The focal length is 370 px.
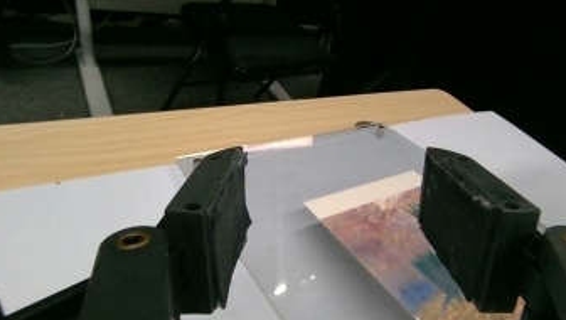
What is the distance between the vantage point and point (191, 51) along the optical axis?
74.86 inches

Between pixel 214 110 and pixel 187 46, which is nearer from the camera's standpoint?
pixel 214 110

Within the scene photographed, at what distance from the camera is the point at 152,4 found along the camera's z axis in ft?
4.964

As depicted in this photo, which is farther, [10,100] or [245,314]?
[10,100]

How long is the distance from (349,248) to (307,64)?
0.936m

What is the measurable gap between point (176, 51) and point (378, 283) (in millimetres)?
1816

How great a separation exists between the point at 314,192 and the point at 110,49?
1691 mm

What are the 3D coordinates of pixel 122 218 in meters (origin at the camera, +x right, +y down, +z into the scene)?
(-0.112, 0.041, 0.264)

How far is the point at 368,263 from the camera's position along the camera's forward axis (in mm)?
277

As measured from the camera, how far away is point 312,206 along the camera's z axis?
31.5 centimetres

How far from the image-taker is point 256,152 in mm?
354

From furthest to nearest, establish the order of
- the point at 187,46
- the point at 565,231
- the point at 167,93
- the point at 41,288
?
the point at 187,46 > the point at 167,93 > the point at 41,288 > the point at 565,231

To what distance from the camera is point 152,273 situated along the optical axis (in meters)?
0.062

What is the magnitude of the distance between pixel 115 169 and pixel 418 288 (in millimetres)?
268

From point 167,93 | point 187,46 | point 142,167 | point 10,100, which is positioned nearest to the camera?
point 142,167

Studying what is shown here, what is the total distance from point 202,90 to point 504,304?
164.3cm

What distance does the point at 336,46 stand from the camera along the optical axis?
127.6cm

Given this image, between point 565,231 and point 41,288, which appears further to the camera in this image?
point 41,288

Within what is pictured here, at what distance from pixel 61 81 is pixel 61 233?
4.713ft

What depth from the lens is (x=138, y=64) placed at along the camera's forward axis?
5.526ft

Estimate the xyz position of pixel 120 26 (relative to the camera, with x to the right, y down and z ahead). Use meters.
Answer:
(-0.811, -0.670, 1.922)

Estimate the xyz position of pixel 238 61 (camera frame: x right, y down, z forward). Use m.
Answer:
(-0.120, -0.269, 1.026)

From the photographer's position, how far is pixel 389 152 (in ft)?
1.333
